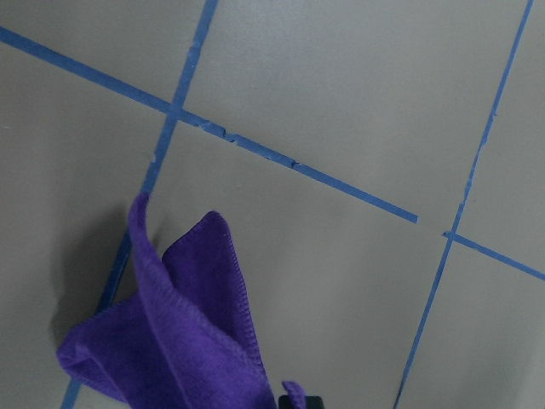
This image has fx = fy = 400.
I need to know: is the surface at 20,290 over 130 millimetres from the camera? Return a boolean.
true

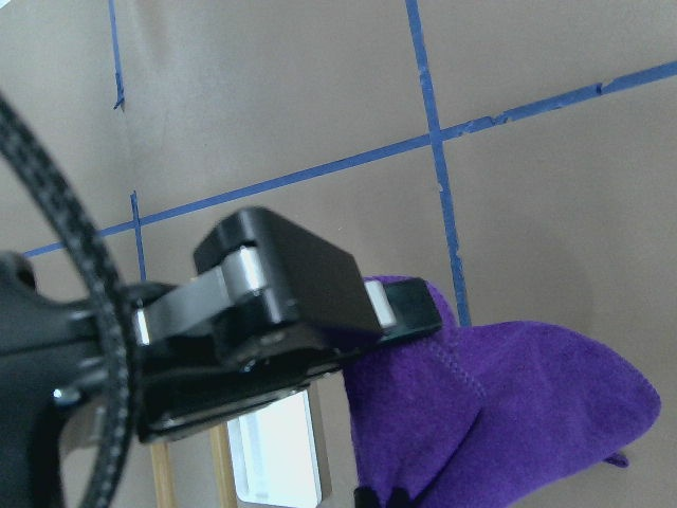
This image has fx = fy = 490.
I need to know: is the surface at 222,271 over 50 millimetres from the camera? Return a boolean.
true

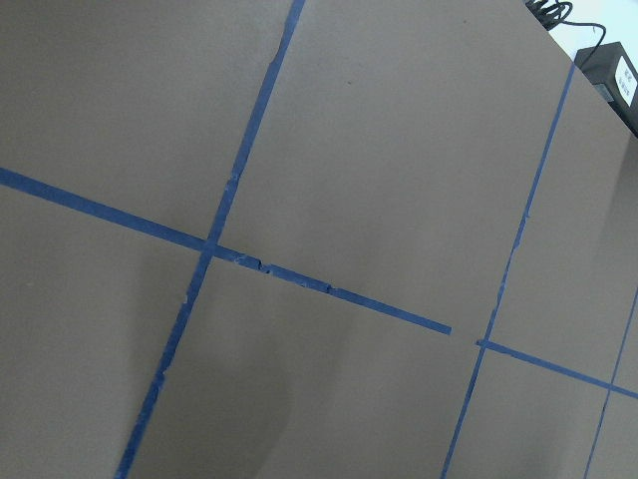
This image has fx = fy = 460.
I need to know: is the surface at 48,14 over 100 millimetres from the camera? Return a boolean.
true

